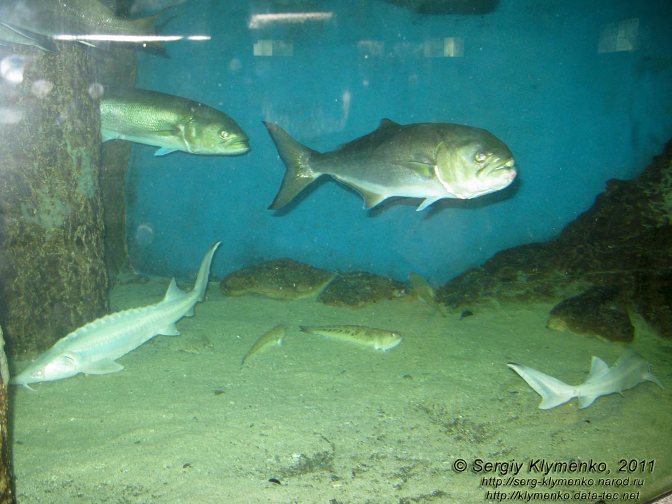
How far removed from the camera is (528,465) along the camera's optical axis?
2.54 m

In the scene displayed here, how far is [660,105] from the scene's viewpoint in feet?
20.6

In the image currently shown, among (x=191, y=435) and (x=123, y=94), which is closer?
(x=191, y=435)

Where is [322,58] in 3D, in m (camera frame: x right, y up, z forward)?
(-0.23, 3.37, 6.72)

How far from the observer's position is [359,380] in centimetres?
381

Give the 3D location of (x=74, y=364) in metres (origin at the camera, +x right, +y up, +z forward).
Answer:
(-2.38, -1.03, 3.52)

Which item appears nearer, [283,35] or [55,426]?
[55,426]

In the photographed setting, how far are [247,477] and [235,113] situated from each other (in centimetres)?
624

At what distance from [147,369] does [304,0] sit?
259 inches

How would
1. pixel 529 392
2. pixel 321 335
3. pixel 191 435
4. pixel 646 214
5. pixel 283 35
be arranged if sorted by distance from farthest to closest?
pixel 283 35, pixel 646 214, pixel 321 335, pixel 529 392, pixel 191 435

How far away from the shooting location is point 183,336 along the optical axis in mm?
4805

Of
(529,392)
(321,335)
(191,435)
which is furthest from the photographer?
(321,335)

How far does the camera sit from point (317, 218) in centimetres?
721

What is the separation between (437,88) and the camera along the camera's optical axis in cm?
655

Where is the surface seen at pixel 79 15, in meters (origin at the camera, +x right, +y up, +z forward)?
(-2.46, 2.27, 3.71)

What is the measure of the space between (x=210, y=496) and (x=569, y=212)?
22.2 feet

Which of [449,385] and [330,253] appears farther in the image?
[330,253]

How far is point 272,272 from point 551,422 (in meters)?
4.58

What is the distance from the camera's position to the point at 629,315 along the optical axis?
4.95 m

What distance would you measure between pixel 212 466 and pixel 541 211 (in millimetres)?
6367

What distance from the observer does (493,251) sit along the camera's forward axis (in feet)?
22.6

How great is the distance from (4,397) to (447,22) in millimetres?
7262

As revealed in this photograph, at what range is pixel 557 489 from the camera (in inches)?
90.1
